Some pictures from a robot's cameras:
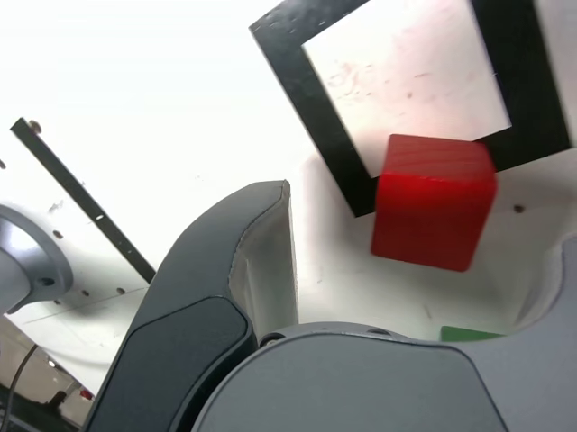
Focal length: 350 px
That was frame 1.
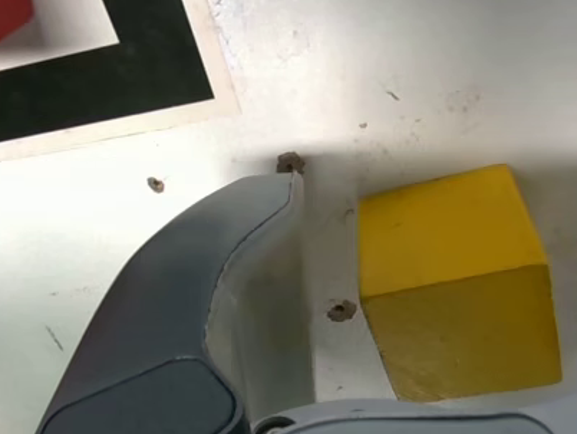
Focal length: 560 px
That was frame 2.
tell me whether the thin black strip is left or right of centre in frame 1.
left
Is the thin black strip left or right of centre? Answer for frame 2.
left
